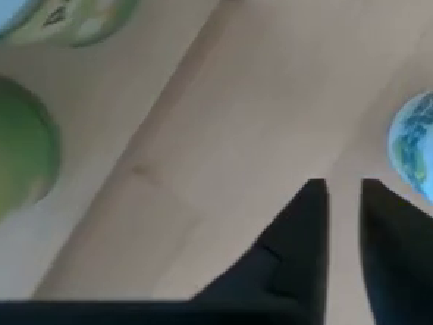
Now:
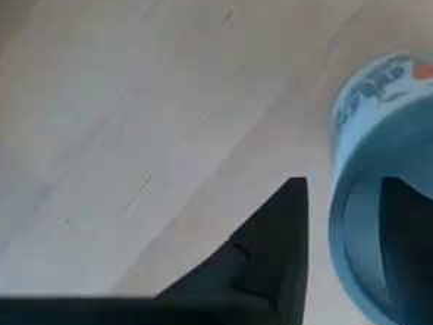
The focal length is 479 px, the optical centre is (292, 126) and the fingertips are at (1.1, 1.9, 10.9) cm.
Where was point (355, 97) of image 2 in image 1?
[417, 125]
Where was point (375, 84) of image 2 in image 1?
[428, 115]
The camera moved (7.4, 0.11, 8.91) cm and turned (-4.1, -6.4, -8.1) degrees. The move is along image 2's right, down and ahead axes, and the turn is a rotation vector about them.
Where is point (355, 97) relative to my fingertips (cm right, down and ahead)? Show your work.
Match in image 1: (417, 125)
Lens distortion: small
Corrected for the turn = (417, 125) rotated by (4.1, 6.4, 8.1) degrees = (477, 112)
Shift in x = 477 - 355 = 122 px
Pixels from centre = 477 - 292 = 185 px
Depth = (focal length * move right - pixels from centre * move ahead) / shift = (479 * 7.4 - 185 * 8.91) / 122 = (3544.6 - 1648.35) / 122 = 1896.25 / 122 = 15.5 cm
Right of the camera = (x - centre x) * depth / focal length = (355 - 292) * 15.5 / 479 = 2.0 cm
Down from the camera = (y - centre y) * depth / focal length = (97 - 126) * 15.5 / 479 = -0.9 cm
Offset = (right, down, depth) - fingertips = (2.0, -0.9, 15.5) - (1.1, 1.9, 10.9) = (0.9, -2.8, 4.6) cm
Between the fingers? no
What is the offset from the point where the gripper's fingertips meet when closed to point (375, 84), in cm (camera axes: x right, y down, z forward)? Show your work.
Match in image 1: (428, 115)
Lens distortion: small
Corrected for the turn = (428, 115) rotated by (4.1, 6.4, 8.1) degrees = (491, 104)
Shift in x = 491 - 375 = 116 px
Pixels from centre = 491 - 292 = 199 px
Depth = (focal length * move right - pixels from centre * move ahead) / shift = (479 * 7.4 - 199 * 8.91) / 116 = (3544.6 - 1773.09) / 116 = 1771.51 / 116 = 15.3 cm
Right of the camera = (x - centre x) * depth / focal length = (375 - 292) * 15.3 / 479 = 2.7 cm
Down from the camera = (y - centre y) * depth / focal length = (84 - 126) * 15.3 / 479 = -1.3 cm
Offset = (right, down, depth) - fingertips = (2.7, -1.3, 15.3) - (1.1, 1.9, 10.9) = (1.6, -3.2, 4.4) cm
Between the fingers? no
